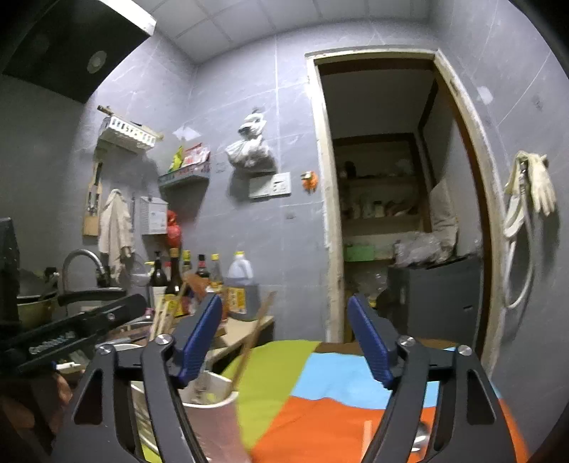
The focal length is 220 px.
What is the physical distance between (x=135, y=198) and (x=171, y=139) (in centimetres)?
40.6

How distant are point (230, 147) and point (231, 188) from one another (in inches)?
6.99

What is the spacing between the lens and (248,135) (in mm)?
809

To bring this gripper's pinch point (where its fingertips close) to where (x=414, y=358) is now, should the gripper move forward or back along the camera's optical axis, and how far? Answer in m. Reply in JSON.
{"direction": "back", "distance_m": 0.064}

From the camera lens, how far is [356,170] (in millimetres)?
2007

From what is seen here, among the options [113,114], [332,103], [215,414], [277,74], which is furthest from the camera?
[332,103]

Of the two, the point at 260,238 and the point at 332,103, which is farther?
the point at 332,103

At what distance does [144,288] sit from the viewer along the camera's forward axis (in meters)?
0.79

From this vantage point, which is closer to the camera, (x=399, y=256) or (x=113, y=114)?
(x=113, y=114)

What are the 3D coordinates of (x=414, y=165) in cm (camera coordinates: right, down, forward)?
(126.0, -68.7, 173.2)

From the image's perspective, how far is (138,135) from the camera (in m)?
0.66

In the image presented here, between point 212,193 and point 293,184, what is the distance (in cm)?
37.5

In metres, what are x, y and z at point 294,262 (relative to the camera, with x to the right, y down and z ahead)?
(0.043, 0.091, 0.798)

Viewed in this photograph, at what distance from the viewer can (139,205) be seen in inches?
31.77

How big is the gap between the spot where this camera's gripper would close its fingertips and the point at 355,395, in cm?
27.4

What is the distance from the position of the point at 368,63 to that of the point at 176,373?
4.370 feet

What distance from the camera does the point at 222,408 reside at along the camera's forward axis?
129 millimetres

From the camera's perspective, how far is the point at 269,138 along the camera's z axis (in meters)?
0.86

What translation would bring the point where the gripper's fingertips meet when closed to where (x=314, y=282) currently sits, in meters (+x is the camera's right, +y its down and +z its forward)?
(0.114, 0.125, 0.642)

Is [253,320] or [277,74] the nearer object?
[253,320]

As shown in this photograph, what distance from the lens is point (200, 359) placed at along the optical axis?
85 mm

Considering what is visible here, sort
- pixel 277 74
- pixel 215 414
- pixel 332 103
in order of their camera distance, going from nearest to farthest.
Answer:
pixel 215 414 → pixel 277 74 → pixel 332 103

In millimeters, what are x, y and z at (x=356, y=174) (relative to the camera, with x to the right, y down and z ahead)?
(724, -623, 2003)

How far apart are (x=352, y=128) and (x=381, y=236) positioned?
1102 millimetres

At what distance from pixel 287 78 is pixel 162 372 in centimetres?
115.2

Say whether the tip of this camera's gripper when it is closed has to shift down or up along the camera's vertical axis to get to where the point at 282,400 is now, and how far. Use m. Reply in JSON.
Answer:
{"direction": "down", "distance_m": 0.216}

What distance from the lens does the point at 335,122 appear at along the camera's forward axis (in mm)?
1873
